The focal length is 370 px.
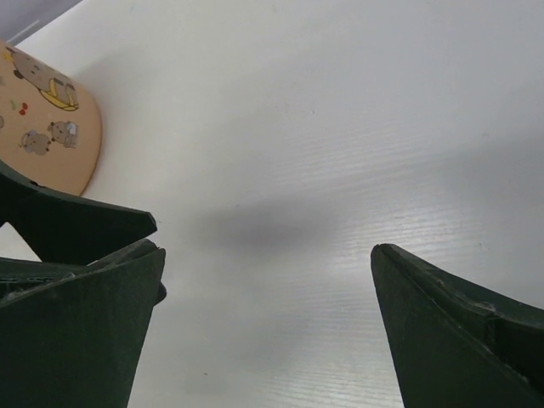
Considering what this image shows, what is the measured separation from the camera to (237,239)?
361 mm

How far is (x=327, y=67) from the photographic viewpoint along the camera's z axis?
34.6cm

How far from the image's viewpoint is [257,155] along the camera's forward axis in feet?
1.206

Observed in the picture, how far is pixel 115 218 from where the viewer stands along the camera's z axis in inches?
9.81

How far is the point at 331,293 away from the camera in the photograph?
306 mm

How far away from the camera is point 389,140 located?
0.998 feet

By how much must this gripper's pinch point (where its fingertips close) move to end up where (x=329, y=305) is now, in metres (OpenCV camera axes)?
(0.050, 0.067, 0.155)

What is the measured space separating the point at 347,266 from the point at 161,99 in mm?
311

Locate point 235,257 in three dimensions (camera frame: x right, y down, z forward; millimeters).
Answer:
(-35, 53, 359)

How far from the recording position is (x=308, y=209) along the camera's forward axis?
0.330 metres

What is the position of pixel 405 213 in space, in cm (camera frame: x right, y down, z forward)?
(10.4, 0.8, 28.8)

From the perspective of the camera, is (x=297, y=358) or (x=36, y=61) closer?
(x=297, y=358)

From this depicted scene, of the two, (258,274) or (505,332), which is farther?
(258,274)

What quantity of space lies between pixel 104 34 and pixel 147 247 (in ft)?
1.749

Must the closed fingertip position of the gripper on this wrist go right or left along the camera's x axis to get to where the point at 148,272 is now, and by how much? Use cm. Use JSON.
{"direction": "left", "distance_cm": 4.3}

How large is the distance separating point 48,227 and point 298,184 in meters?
0.201

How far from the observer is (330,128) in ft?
1.094

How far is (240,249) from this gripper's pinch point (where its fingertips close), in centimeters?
21.2

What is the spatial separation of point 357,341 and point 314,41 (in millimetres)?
278

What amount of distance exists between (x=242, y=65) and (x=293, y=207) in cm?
17.5

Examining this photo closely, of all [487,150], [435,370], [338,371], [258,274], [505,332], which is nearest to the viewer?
[505,332]

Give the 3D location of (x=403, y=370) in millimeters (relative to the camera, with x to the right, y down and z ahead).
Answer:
(41, 52, 115)

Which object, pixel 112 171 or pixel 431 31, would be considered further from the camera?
pixel 112 171

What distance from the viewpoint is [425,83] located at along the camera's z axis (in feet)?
0.976

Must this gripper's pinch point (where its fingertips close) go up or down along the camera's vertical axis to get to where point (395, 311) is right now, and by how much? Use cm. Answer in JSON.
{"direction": "down", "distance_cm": 1.8}

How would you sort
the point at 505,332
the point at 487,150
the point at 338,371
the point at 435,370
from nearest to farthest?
the point at 505,332 < the point at 435,370 < the point at 487,150 < the point at 338,371

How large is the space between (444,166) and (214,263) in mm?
229
